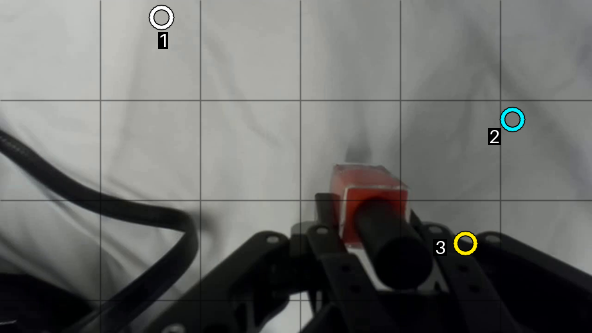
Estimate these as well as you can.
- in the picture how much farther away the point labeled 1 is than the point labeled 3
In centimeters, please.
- 9.6 cm.
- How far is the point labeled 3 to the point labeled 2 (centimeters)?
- 11.4 cm.
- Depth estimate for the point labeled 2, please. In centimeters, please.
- 20.3 cm.
